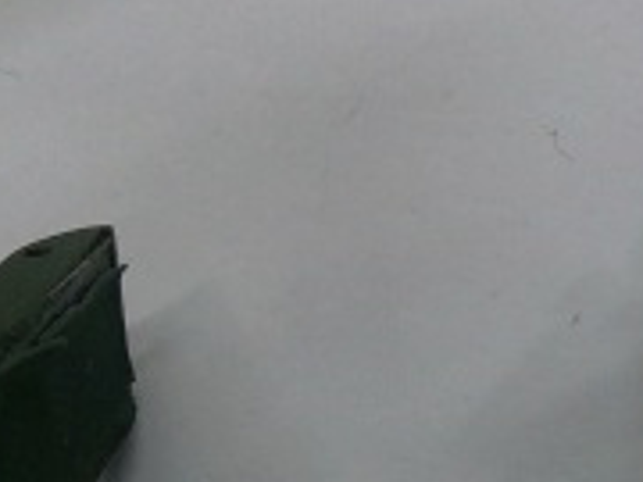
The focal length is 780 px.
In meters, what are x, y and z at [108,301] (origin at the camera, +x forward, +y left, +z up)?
(0.089, 0.024, -0.007)

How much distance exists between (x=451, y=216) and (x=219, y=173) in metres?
0.04

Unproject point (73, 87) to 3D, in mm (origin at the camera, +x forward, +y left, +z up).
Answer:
(133, 41, 25)

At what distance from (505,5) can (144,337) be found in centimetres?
8.4

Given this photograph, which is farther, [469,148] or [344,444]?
[469,148]

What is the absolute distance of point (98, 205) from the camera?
0.12 meters

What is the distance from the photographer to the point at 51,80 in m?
0.13

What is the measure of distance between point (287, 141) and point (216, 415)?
4.6 cm

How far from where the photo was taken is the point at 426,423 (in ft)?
0.34

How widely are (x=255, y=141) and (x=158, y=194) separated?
0.02 metres

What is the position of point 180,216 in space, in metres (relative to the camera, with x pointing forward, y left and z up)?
(0.120, 0.021, 0.004)

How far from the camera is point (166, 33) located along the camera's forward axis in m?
0.14

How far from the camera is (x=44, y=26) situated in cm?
14.0

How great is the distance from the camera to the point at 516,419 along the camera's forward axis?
10.1 centimetres

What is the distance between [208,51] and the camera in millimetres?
136

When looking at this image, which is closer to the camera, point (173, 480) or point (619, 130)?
point (173, 480)

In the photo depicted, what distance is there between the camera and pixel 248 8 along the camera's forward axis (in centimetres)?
14.0

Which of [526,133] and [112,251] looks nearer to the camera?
[112,251]

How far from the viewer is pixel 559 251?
0.11 m

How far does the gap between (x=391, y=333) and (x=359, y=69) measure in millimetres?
48
